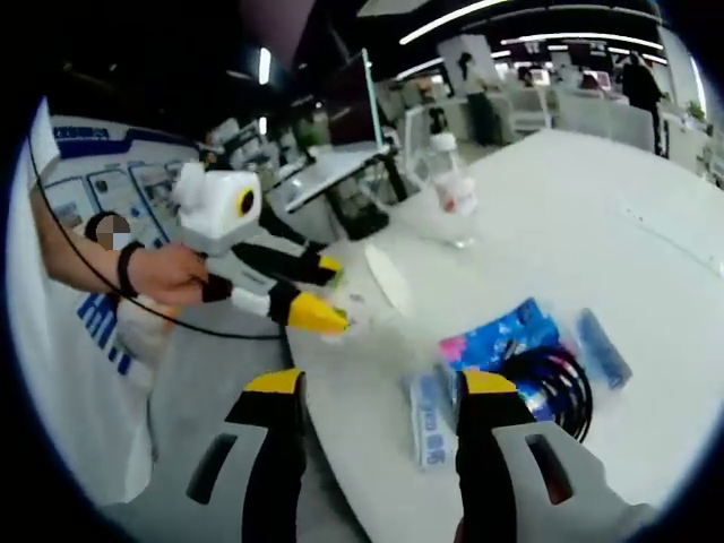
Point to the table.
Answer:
(634, 272)

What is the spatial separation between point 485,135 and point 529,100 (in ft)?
3.651

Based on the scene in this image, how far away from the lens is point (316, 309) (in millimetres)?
176

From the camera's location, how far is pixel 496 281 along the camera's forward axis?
28.5 cm

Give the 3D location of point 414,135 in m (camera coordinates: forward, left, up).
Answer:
(1.253, -0.243, 0.765)

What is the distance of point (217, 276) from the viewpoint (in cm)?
16.6

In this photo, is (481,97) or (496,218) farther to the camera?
(481,97)

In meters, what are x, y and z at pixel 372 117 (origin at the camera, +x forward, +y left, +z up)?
(0.440, 0.001, 0.313)

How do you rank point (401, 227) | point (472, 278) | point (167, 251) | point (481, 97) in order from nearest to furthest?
point (167, 251), point (472, 278), point (401, 227), point (481, 97)

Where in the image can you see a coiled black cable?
(554, 388)

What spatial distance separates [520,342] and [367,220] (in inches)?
15.79

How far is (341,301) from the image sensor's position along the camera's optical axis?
7.39 inches

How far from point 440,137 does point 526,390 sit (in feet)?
1.001

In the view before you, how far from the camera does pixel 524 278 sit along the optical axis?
267 millimetres

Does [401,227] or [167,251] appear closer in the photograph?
[167,251]

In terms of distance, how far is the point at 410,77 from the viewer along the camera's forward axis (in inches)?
137.35

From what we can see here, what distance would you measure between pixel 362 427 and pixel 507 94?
3135 mm

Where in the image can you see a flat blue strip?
(602, 347)

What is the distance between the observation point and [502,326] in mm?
212

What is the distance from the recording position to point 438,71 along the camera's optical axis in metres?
3.121
